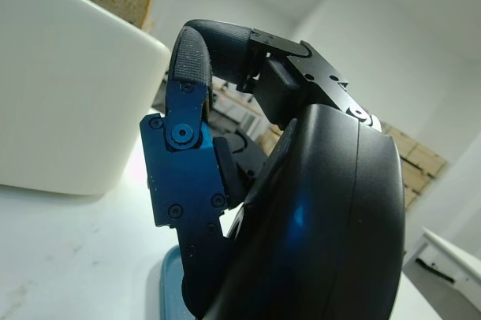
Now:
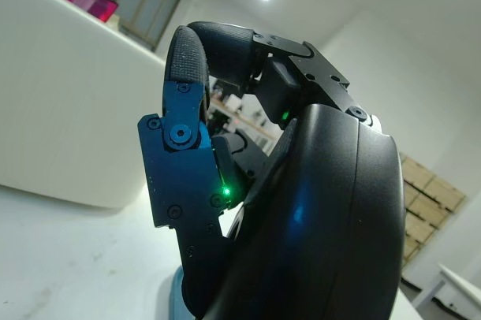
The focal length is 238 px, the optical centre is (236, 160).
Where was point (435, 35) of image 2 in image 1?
[420, 1]
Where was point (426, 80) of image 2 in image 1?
[410, 48]
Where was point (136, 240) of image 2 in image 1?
[120, 227]
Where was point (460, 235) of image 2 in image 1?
[441, 199]
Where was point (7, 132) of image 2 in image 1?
out of view
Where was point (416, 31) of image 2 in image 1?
out of view
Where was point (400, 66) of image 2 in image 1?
[385, 34]
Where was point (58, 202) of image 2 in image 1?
[29, 192]
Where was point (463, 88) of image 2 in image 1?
[446, 55]
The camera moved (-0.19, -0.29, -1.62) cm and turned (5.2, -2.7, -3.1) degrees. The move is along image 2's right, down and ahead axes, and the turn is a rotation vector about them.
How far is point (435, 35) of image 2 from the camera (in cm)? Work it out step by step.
Same point in image 1: (420, 1)
Lens distortion: small
Without the rotation = (420, 1) rotated by (-5.2, 2.7, 3.1) degrees = (436, 35)
Parallax in x = 436 - 435 = 1 px, too small to triangulate
Estimated depth ≈ 265.3 cm
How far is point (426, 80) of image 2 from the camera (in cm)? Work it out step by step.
Same point in image 1: (410, 48)
Lens distortion: small
Without the rotation = (410, 48) rotated by (-5.2, 2.7, 3.1) degrees = (426, 80)
Parallax in x = 426 - 426 = 0 px, too small to triangulate
Estimated depth ≈ 301.2 cm
